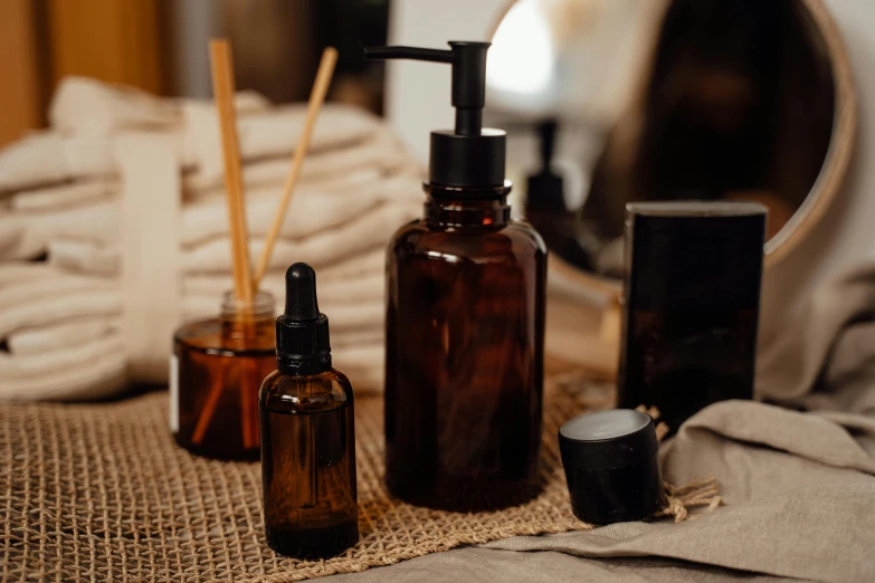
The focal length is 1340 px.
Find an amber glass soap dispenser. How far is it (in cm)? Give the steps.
Location: (463, 319)
Endpoints: (463, 45), (466, 507)
Size in the image = sqrt((466 - 463)**2 + (507 - 45)**2) = 462 px
Physical size ~ 19.6 cm
Depth = focal length * physical size / size in the image = 1340 * 19.6 / 462 = 56.8 cm
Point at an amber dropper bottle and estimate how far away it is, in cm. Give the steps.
Location: (307, 433)
Endpoints: (298, 264), (312, 556)
Size in the image = sqrt((312 - 298)**2 + (556 - 264)**2) = 292 px
Physical size ~ 11.6 cm
Depth = focal length * physical size / size in the image = 1340 * 11.6 / 292 = 53.2 cm
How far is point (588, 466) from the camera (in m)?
0.544
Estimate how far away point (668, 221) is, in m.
0.593
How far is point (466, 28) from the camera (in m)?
0.819
